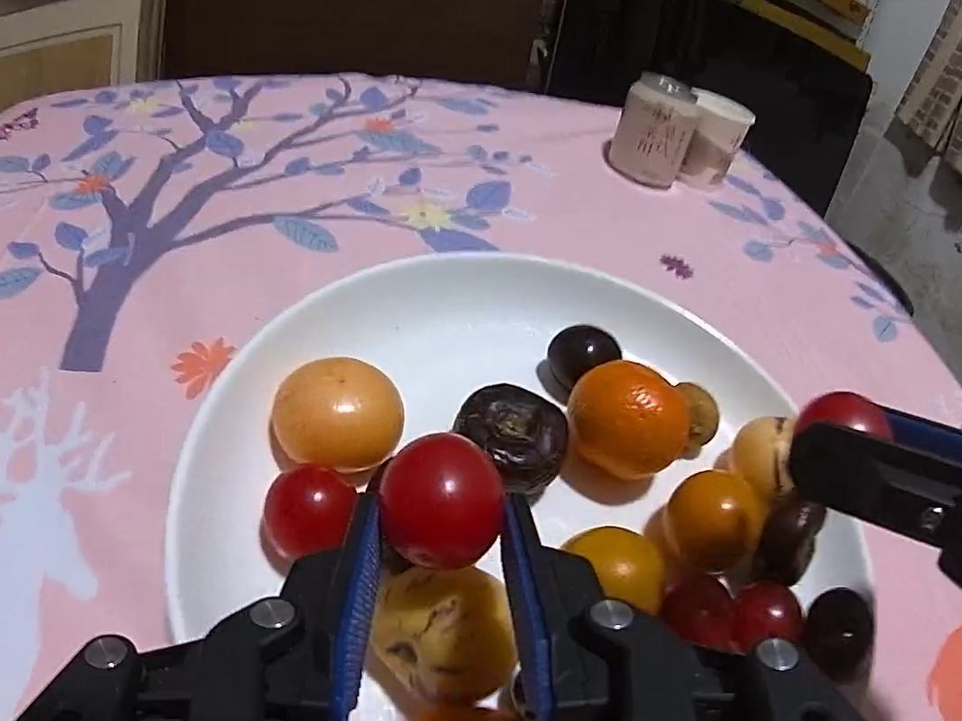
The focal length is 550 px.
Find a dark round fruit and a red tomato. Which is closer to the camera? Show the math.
Dark round fruit: pixel (579, 348), depth ≈ 22.3 cm
Red tomato: pixel (439, 494), depth ≈ 11.1 cm
Depths: 11.1 < 22.3
Closer to the camera: red tomato
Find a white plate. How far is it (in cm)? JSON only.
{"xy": [459, 324], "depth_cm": 24.0}
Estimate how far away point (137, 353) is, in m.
0.219
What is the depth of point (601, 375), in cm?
19.2
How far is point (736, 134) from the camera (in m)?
0.412
